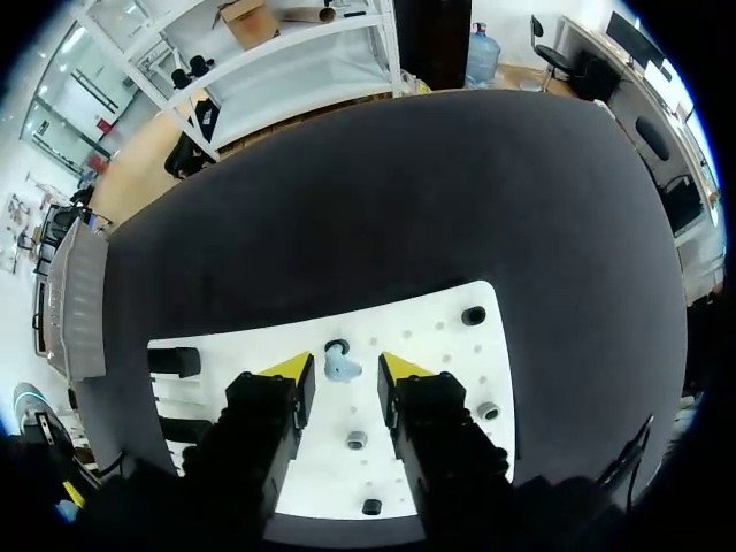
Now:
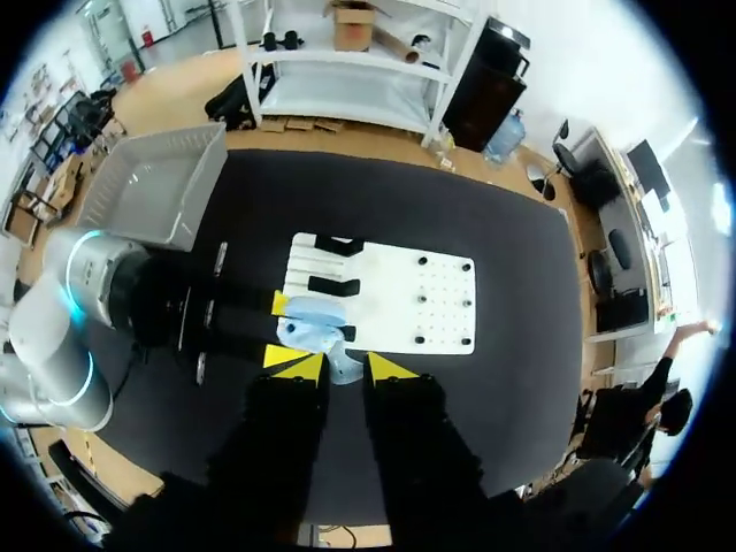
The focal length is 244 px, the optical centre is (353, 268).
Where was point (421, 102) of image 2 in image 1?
[374, 61]
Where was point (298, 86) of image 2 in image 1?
[241, 104]
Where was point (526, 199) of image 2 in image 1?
[545, 97]
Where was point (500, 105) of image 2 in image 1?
[458, 29]
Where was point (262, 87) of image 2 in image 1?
[206, 124]
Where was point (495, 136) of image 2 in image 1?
[469, 63]
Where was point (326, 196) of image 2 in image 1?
[172, 257]
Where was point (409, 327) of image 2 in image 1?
[347, 479]
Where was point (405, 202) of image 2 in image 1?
[287, 203]
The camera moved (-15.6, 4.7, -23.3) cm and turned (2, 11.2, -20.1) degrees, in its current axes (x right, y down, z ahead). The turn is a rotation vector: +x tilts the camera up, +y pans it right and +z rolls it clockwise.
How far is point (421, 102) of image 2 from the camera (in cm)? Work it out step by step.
In image 1: (374, 61)
Lens distortion: too large to triangulate
Depth ≈ 140.2 cm
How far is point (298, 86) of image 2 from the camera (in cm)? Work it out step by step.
In image 1: (241, 104)
Lens distortion: too large to triangulate
Depth ≈ 133.3 cm
